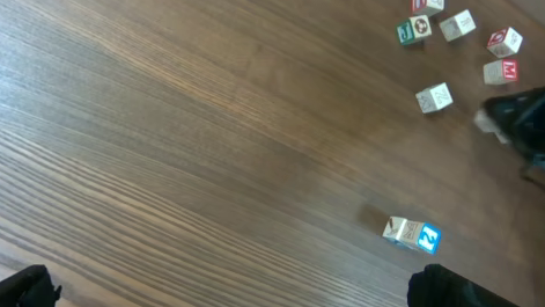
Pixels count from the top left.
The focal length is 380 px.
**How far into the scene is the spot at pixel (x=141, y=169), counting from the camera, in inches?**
I'd estimate 16 inches.

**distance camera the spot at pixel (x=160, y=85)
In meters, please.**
The spot at pixel (x=160, y=85) sits about 0.42 meters away.

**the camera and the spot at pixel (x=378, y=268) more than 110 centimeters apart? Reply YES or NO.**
NO

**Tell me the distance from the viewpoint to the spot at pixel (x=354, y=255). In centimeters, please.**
Looks like 50 centimeters.

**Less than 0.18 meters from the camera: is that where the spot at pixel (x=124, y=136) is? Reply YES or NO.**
NO

